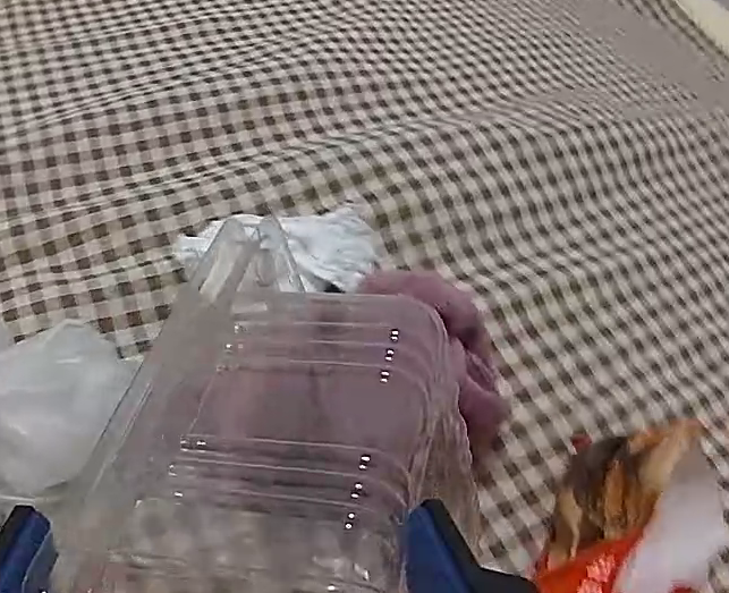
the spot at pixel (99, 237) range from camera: 31 cm
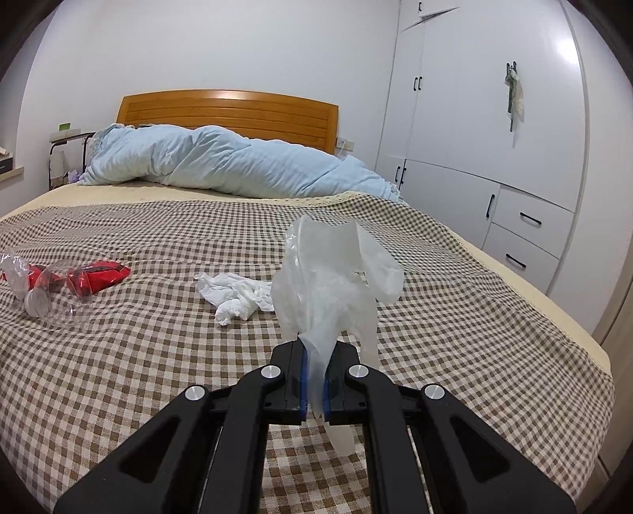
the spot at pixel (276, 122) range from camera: 157 cm
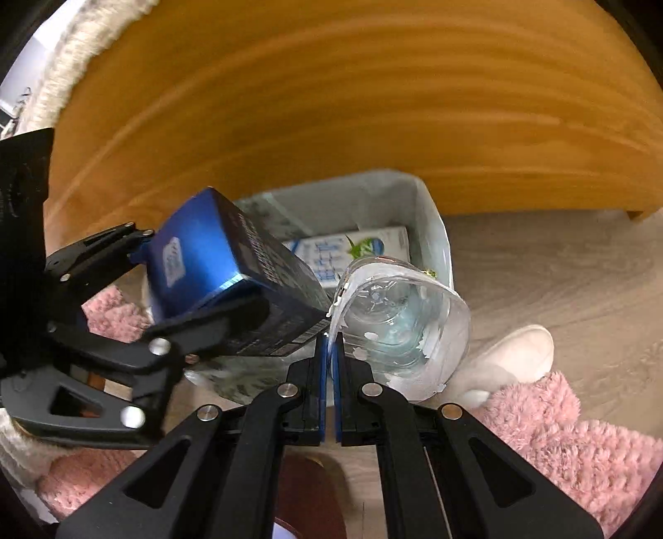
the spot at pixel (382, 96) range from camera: 15 cm
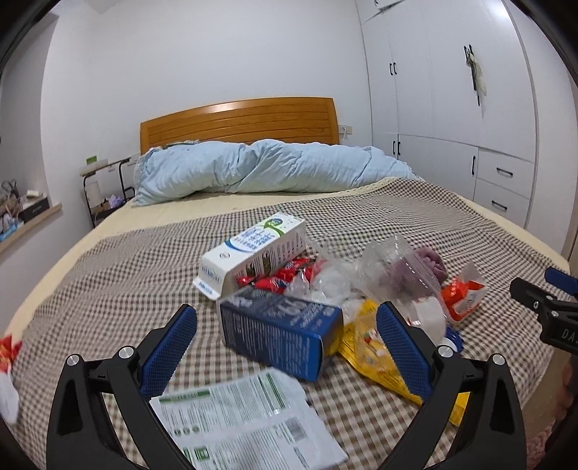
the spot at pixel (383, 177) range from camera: 86 cm
